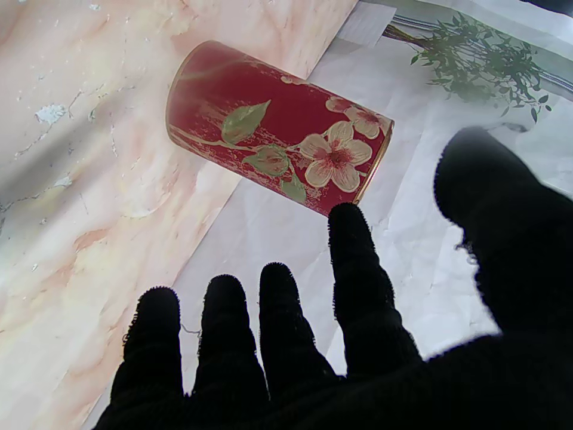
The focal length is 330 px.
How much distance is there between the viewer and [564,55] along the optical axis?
2.565 ft

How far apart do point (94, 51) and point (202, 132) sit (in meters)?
0.099

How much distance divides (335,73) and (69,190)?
64.4 centimetres

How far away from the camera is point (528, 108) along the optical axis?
0.693m

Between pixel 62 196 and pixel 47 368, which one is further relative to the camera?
pixel 47 368

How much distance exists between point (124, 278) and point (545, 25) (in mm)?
1042

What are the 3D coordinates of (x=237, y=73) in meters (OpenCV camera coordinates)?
(-0.040, -0.114, 0.261)

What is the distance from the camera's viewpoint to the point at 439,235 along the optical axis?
526mm

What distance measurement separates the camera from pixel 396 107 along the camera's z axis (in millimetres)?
675

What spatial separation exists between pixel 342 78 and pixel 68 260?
0.649m

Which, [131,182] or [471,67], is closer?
[131,182]

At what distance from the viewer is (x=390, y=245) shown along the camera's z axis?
51.4 cm

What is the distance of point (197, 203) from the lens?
428 millimetres

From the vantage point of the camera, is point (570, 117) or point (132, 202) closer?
point (132, 202)

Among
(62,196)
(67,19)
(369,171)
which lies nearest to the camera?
(67,19)

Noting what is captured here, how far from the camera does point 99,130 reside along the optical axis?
21.2cm

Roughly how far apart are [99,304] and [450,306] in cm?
44.2

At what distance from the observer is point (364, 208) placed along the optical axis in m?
0.550

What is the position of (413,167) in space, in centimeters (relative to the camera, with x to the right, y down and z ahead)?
(23.3, -8.7, 59.8)

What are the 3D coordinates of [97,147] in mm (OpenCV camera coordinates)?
(-126, -45, 216)

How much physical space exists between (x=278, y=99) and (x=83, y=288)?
0.746ft

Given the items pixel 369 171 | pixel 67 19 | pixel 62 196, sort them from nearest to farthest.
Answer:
pixel 67 19
pixel 62 196
pixel 369 171

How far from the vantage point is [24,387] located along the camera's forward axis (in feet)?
0.848
